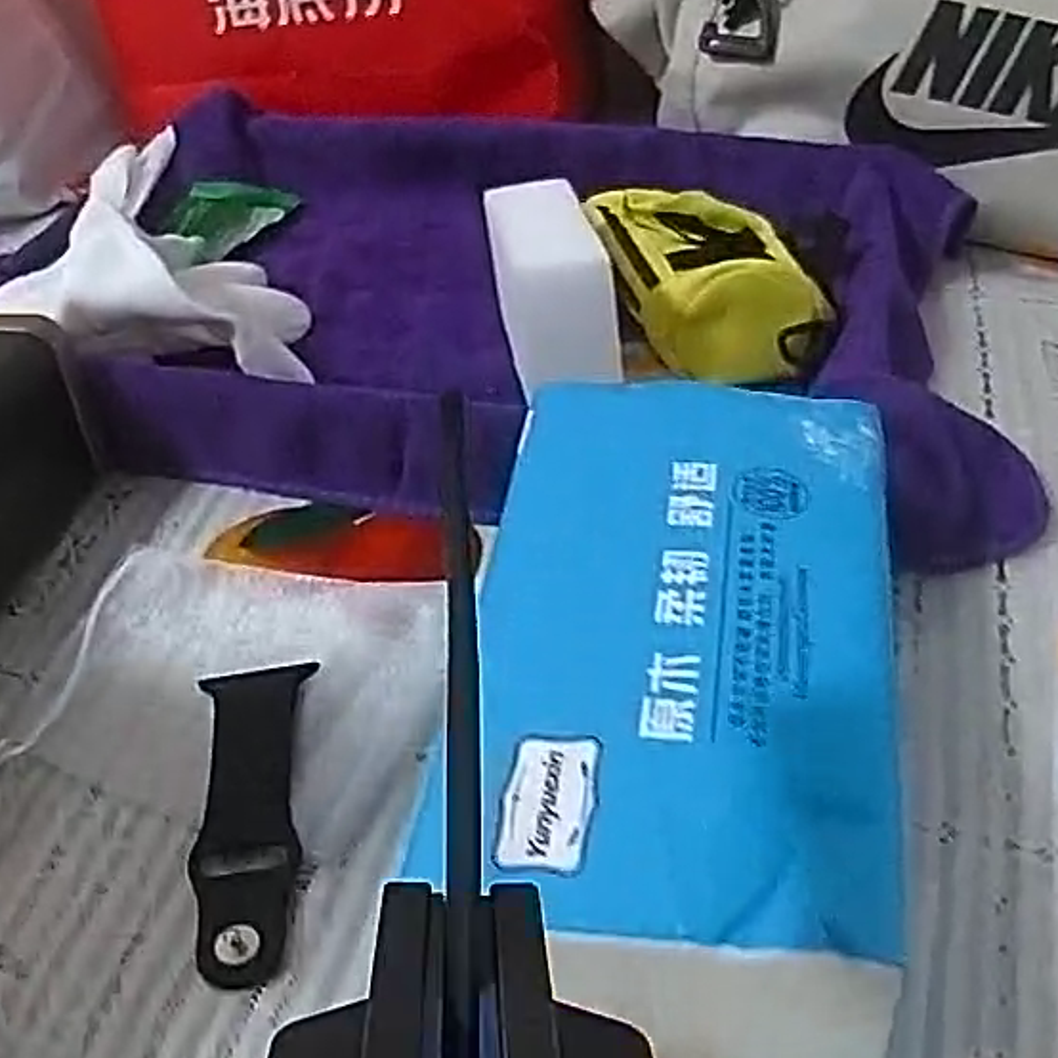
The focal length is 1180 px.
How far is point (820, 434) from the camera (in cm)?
26.2
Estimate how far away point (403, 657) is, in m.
0.31
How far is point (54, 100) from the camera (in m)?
0.54
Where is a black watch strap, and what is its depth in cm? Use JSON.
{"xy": [247, 866], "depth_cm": 26.8}
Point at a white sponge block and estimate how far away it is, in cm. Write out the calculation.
Location: (554, 287)
Opposite edges: (497, 296), (609, 275)
Size in the image = √((609 − 497)² + (296 − 275)²) = 114 px
Real size ≈ 3.4 cm
Depth = focal length × real size ÷ size in the image = 1180 × 3.4 ÷ 114 = 35.2 cm
